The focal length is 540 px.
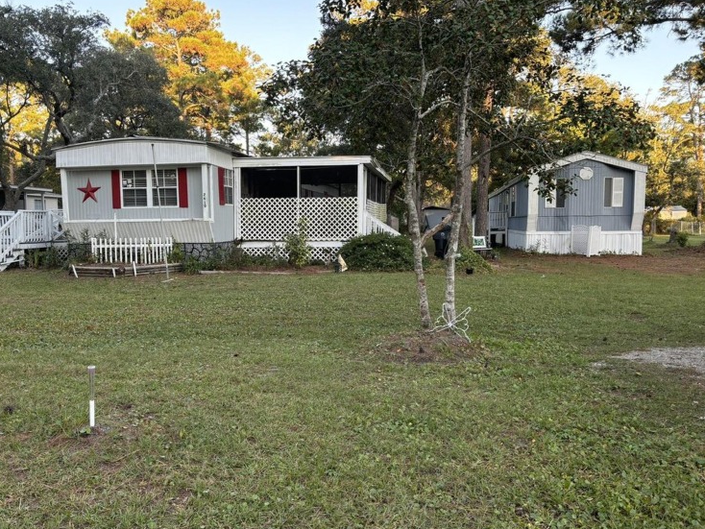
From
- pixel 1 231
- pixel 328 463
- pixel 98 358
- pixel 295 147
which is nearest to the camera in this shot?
pixel 328 463

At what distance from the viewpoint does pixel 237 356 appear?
5.23 meters

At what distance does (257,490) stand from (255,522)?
10.6 inches

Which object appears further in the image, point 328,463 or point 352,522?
point 328,463

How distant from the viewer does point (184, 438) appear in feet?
10.7

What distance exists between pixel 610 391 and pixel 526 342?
1.62m

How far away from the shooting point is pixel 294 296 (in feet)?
30.4

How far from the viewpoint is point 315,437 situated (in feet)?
10.9

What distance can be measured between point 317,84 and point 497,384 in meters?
3.24

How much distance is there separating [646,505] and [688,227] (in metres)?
42.8

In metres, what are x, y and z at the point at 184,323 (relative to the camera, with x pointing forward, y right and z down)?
(6.93, -2.18, 0.76)

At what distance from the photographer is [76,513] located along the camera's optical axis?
8.10ft

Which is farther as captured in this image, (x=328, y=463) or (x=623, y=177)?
(x=623, y=177)

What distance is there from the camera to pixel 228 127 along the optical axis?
99.2ft

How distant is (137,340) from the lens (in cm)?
594

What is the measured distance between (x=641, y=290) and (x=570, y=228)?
991cm

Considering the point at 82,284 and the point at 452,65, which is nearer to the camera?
the point at 452,65

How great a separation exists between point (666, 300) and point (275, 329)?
6.52m

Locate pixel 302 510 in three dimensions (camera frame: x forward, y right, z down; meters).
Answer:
(2.55, -0.24, 1.17)

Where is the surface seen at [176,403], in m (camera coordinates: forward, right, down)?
(3.83, -1.27, 1.00)

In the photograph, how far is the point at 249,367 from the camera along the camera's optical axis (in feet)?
15.9

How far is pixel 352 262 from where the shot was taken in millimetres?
13635

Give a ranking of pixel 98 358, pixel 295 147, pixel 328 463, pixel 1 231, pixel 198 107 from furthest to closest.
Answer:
1. pixel 295 147
2. pixel 198 107
3. pixel 1 231
4. pixel 98 358
5. pixel 328 463
